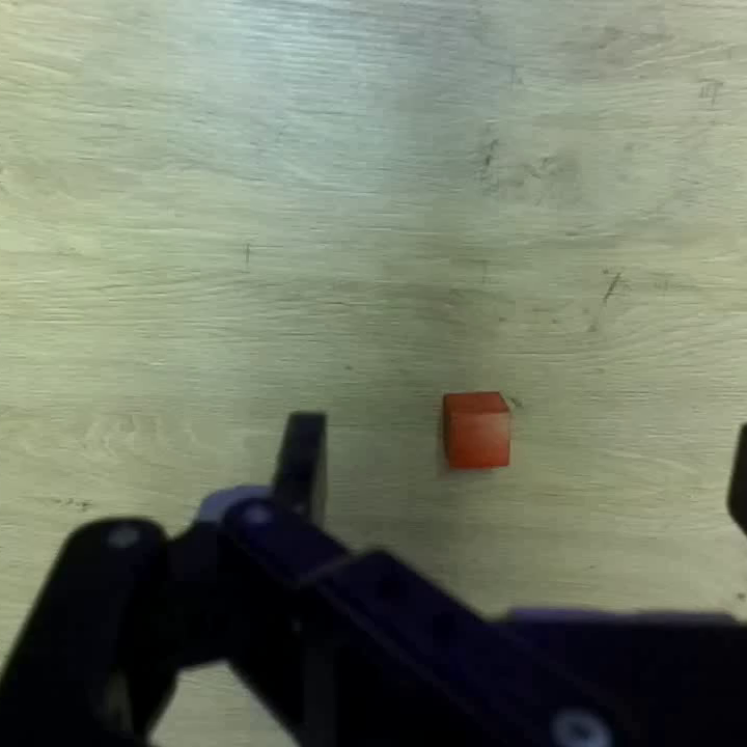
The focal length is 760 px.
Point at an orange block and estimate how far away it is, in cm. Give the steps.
Position in the image: (474, 408)
Endpoints: (476, 392), (476, 468)
Size in the image = 468 - 392 = 76 px
Physical size ≈ 5.1 cm
Depth = focal length * physical size / size in the image = 760 * 5.1 / 76 = 51.0 cm
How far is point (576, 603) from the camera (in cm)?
59.2
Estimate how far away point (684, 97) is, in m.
0.47
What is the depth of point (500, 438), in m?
0.51
